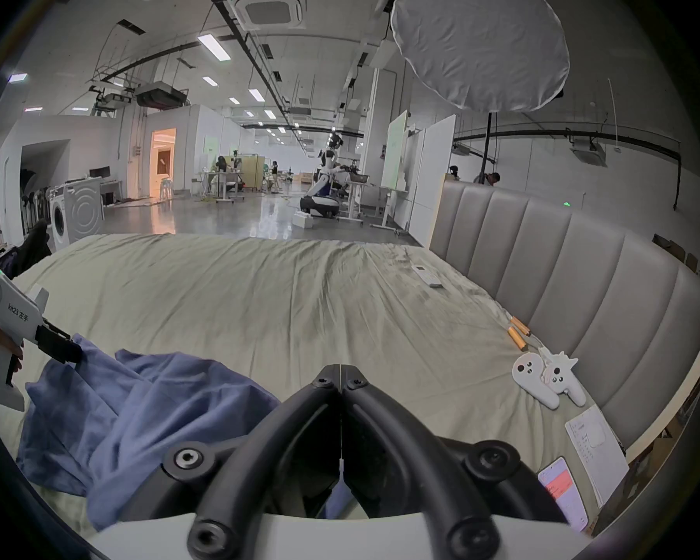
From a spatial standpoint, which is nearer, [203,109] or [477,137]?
[203,109]

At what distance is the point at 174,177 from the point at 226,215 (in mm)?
3962

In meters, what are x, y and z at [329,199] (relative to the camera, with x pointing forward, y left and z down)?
(3.779, 0.358, -1.437)

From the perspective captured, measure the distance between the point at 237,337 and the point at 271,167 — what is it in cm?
705.9

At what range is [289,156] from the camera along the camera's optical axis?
20.110 ft

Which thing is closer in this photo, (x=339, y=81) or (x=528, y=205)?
(x=528, y=205)

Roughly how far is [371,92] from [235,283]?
648.4cm

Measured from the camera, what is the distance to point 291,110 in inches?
226.13

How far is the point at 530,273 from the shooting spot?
0.479 m

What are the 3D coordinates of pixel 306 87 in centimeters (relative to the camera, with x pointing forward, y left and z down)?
(534.1, 139.4, -634.8)

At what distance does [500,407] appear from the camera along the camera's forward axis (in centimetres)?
27.1

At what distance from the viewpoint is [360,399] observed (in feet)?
0.261

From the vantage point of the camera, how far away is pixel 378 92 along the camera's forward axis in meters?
4.393

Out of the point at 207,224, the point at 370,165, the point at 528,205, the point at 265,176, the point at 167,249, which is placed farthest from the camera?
the point at 265,176

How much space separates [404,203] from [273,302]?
143.61 inches

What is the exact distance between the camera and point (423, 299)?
572mm

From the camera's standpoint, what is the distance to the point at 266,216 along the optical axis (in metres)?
3.603

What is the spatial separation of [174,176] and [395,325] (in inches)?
304.12

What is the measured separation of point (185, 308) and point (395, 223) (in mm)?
4123

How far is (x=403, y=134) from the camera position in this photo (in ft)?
10.452

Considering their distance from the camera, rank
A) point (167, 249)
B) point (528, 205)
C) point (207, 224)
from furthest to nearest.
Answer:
point (207, 224) → point (167, 249) → point (528, 205)

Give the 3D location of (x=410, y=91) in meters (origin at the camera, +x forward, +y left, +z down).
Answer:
(4.441, -1.718, -5.144)

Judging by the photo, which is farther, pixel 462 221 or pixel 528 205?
pixel 462 221
